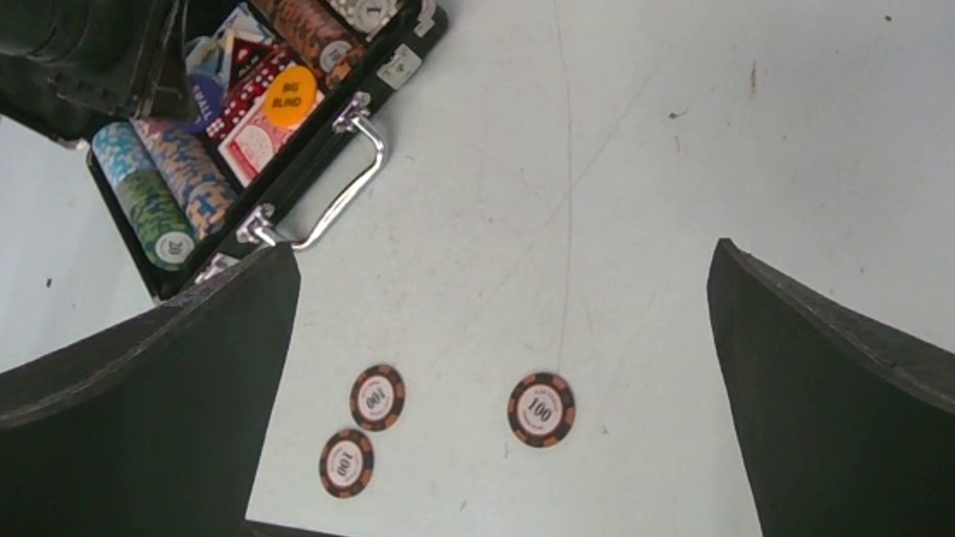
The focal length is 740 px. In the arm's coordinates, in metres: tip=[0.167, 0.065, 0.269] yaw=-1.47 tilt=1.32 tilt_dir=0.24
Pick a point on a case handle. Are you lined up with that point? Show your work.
Case handle: pixel (362, 128)
Spot straight below the gripper: (747, 398)
Offset right in the picture: about -0.236 m
Offset up in the picture: about 0.192 m
Picture right, in the arm's axes = (cos(yaw), sin(yaw)) = (cos(-1.47), sin(-1.47)) = (0.101, -0.995)
Picture up, in the arm's axes = (-sin(yaw), cos(yaw)) = (0.995, 0.101)
Move = offset right * picture right + offset up * picture up = -0.236 * (0.101, -0.995) + 0.192 * (0.995, 0.101) = (0.167, 0.254) m
New position = tip + move = (0.167, 0.065) + (0.167, 0.254) = (0.334, 0.319) m
Length of the move = sqrt(0.167^2 + 0.254^2) = 0.304 m
Lined up (within 0.02 m)? 0.304 >= 0.02, so no
